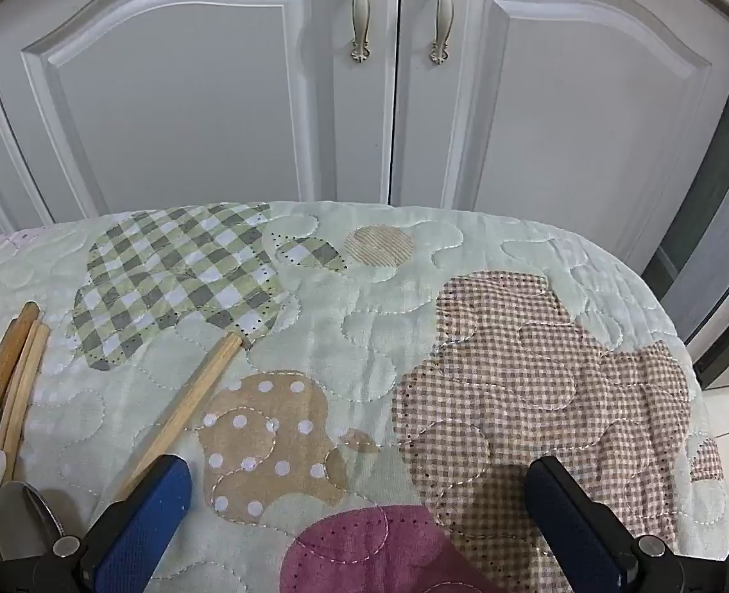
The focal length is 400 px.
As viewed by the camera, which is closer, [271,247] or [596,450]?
[596,450]

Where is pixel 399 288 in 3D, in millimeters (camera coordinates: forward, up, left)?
(148, 3, -13)

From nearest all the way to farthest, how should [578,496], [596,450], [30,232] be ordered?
[578,496] → [596,450] → [30,232]

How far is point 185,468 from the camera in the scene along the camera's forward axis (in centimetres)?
9.6

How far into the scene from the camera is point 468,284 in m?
0.151

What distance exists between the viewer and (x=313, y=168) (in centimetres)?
40.7

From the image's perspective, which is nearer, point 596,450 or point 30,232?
point 596,450

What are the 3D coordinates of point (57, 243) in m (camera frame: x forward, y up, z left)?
(0.174, 0.037, 0.173)

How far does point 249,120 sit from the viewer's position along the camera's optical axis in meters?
0.357

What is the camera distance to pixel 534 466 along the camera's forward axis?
95 mm

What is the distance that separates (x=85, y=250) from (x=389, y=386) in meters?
0.169

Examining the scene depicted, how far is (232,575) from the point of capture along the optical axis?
0.264 feet

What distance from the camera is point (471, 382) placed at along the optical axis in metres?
0.122

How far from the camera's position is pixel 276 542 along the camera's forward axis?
0.088m

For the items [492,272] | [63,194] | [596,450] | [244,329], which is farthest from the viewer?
[63,194]

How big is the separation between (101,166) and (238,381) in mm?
398

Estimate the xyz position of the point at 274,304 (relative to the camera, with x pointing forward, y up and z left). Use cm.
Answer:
(14.2, -0.3, 3.3)

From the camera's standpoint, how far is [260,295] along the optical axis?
5.71 inches

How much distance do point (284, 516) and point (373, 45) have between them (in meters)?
0.362

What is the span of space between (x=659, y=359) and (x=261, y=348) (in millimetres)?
154

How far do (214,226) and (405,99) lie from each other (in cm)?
26.5

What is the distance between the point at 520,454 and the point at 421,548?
0.134ft

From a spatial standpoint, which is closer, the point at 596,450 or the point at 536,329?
the point at 596,450
